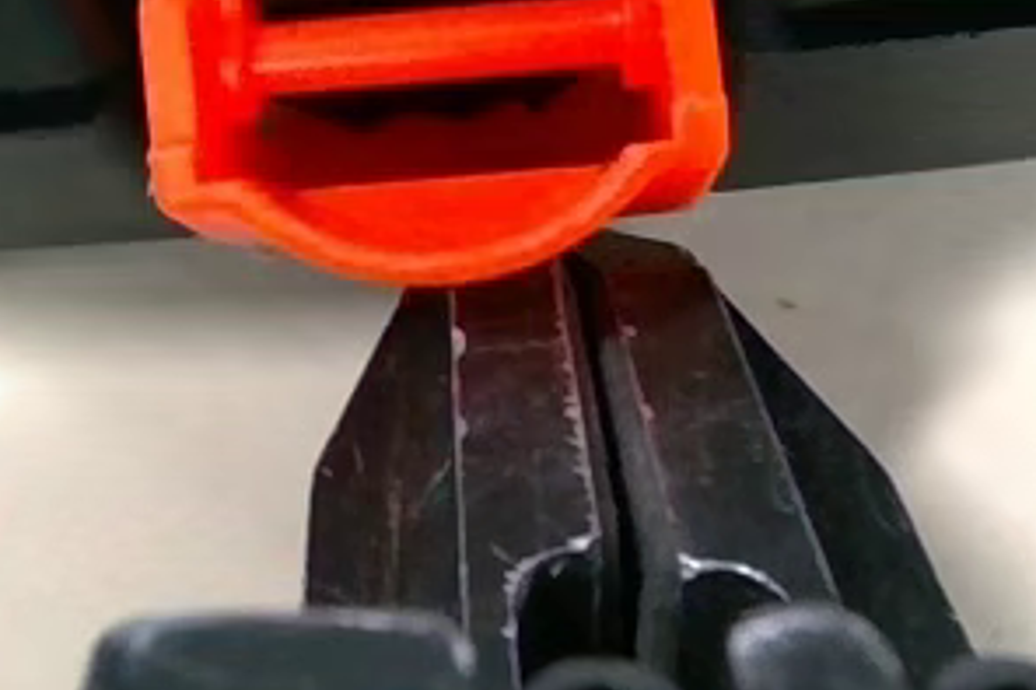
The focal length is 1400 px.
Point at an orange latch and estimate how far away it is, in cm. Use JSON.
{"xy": [453, 138], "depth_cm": 7.2}
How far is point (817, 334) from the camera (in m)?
0.105
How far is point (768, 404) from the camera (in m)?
0.074
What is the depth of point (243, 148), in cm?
6.8
